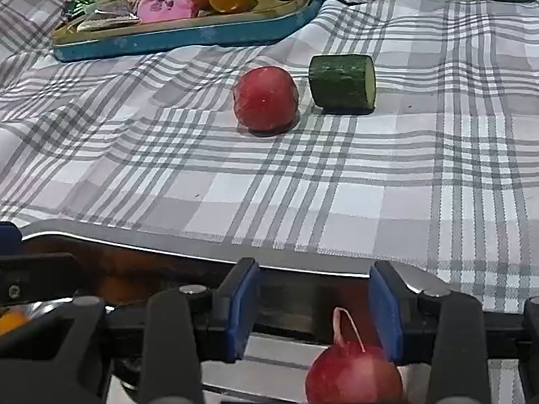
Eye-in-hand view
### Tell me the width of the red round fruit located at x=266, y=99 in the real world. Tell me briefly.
1.6in, roughly.

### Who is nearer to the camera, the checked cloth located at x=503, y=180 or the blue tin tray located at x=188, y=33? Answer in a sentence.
The checked cloth sits closer.

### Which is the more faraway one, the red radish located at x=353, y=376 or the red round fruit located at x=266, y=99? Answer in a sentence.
The farther one is the red round fruit.

